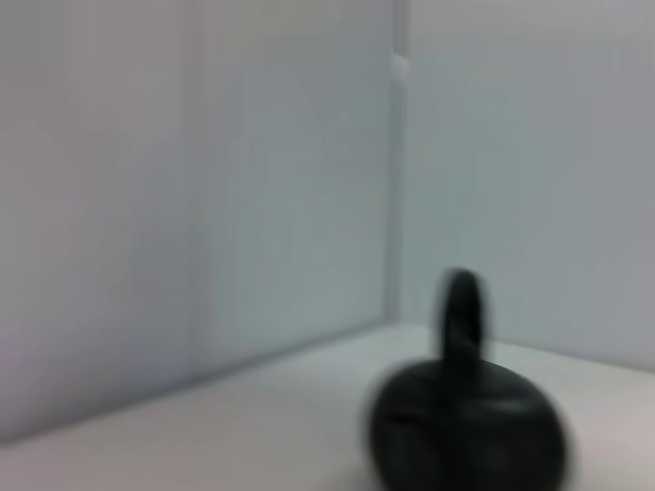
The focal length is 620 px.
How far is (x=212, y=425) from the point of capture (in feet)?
1.66

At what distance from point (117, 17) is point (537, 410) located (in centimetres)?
45.7

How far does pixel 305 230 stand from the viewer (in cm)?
82.9

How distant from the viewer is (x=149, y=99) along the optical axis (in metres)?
0.58

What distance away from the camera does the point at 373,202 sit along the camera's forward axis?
94.0 cm

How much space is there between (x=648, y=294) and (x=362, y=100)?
1.494 ft

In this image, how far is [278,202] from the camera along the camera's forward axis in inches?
30.37

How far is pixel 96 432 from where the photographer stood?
48.0cm

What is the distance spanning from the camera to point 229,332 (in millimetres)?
721

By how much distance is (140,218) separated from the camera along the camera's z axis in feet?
1.94

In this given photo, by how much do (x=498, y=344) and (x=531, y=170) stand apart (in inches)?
9.17

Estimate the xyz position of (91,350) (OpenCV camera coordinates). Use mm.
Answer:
(-204, 92, 561)

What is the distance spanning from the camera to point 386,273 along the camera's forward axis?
3.099 feet

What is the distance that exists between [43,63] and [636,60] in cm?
65.3

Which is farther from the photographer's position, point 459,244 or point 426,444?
point 459,244

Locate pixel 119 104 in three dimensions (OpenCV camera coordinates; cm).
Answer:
(-17.8, -12.7, 55.5)

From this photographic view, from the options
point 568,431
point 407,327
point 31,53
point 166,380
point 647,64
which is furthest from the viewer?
point 407,327

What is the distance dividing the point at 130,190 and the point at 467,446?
377mm

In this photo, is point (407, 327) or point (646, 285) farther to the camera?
point (407, 327)

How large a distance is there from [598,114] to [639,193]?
0.11 metres

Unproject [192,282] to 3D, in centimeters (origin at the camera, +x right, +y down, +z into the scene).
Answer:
(-13.5, 3.7, 65.9)

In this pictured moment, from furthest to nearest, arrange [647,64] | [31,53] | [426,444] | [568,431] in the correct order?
[647,64] > [568,431] > [31,53] > [426,444]

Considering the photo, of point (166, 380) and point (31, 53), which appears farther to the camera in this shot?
point (166, 380)
